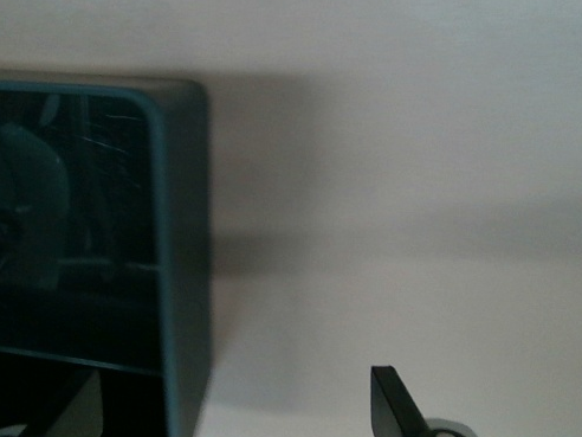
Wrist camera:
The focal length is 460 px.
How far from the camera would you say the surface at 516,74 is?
Approximately 236 millimetres.
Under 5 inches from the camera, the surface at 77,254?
No.
